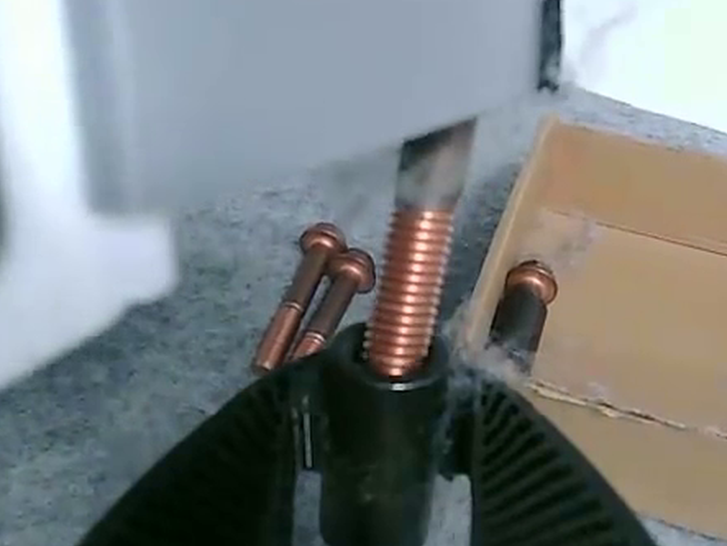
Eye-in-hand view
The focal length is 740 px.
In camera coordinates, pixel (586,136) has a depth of 32 centimetres.
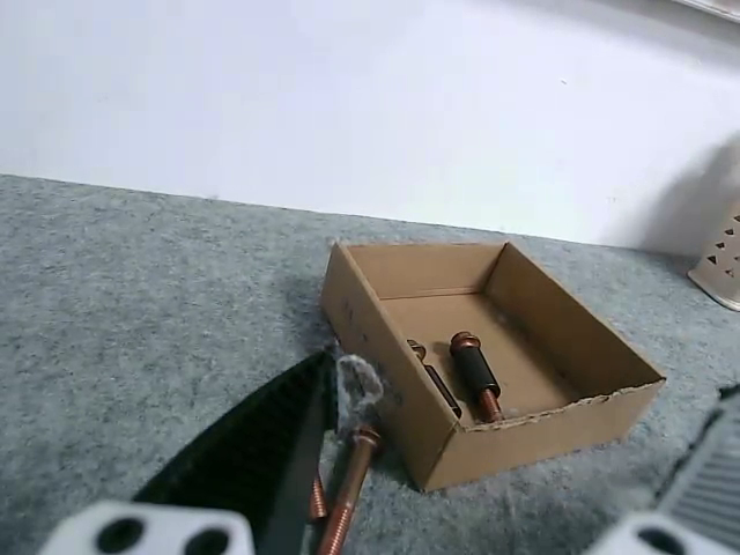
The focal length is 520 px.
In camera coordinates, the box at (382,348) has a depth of 29 centimetres.
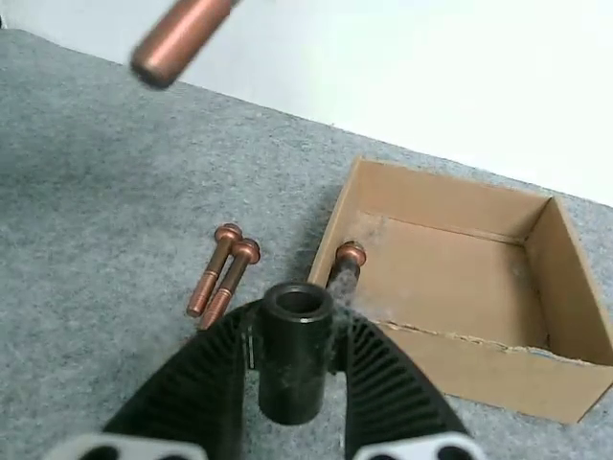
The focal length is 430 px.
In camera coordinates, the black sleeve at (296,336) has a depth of 11 centimetres.
